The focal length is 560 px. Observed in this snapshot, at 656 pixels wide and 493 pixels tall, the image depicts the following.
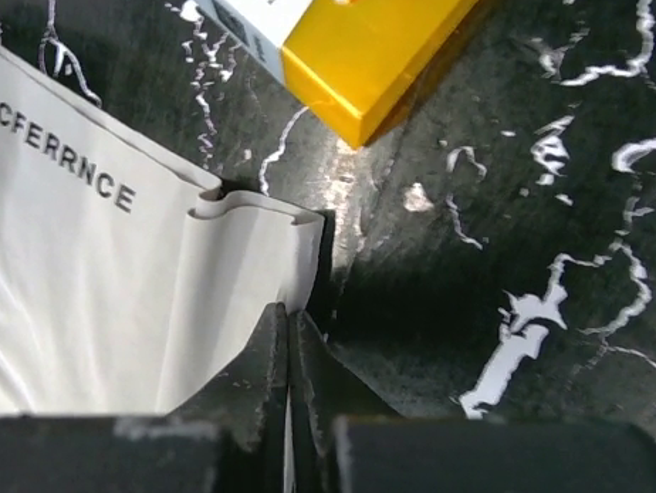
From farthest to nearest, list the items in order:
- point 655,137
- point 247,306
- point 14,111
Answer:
point 14,111 → point 247,306 → point 655,137

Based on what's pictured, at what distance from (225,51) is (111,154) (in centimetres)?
5.1

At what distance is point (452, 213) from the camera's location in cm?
12.8

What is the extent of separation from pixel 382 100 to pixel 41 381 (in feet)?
0.580

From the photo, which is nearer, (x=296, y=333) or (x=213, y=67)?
(x=296, y=333)

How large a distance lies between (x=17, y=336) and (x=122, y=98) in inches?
4.39

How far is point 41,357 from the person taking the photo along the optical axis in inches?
8.11

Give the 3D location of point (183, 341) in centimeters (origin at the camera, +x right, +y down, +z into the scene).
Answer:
(-4.3, 2.8, 16.4)

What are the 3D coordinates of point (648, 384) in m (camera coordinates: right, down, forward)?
(0.067, 0.029, 0.119)

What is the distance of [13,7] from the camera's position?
6.63 inches

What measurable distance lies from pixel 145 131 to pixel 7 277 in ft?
0.307

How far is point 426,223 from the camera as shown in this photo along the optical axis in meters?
0.131

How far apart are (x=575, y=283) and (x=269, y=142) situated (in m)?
0.079

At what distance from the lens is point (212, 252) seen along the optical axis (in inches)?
5.98

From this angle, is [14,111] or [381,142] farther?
[14,111]

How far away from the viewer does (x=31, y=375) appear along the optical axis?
212mm

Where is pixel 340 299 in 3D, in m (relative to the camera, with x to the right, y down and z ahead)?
(0.003, 0.014, 0.145)

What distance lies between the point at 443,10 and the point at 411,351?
7.9cm

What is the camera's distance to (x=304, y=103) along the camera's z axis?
13.1 centimetres

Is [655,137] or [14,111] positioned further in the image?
[14,111]

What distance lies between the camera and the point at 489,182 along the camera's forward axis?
123 mm

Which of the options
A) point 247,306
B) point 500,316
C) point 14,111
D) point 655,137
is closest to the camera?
point 655,137

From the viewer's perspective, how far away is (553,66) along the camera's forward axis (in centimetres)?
11.2
